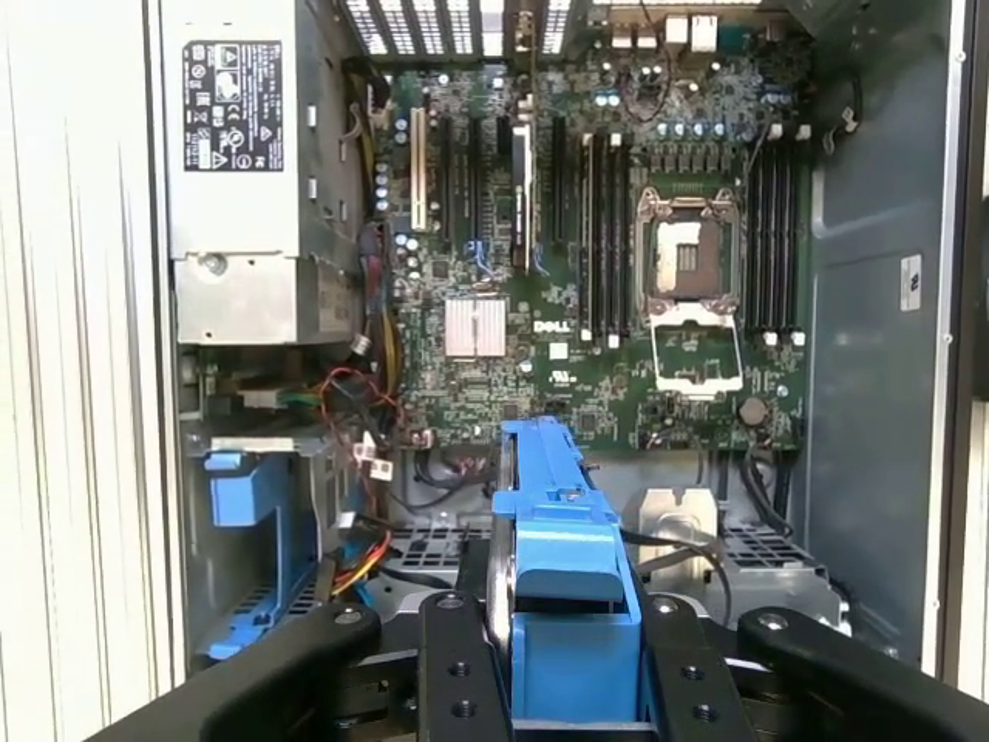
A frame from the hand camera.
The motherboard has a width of three hundred ten millimetres.
